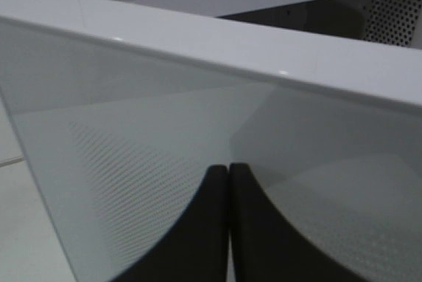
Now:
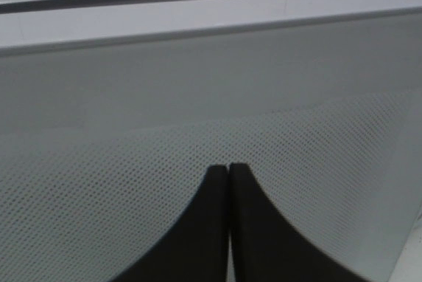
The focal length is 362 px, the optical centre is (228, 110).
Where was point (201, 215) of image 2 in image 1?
on the gripper
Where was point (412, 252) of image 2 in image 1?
out of view
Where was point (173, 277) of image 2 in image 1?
on the gripper
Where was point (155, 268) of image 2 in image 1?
on the gripper
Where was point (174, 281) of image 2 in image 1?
on the gripper
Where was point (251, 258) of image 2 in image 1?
on the gripper
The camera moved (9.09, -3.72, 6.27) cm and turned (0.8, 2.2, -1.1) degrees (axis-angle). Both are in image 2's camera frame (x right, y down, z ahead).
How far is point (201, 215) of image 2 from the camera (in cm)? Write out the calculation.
Match in image 1: it moves with the camera, so can't triangulate
Estimated depth ≈ 8.7 cm
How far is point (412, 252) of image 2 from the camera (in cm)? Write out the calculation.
Match in image 1: out of view, so can't triangulate
Estimated depth ≈ 34.4 cm
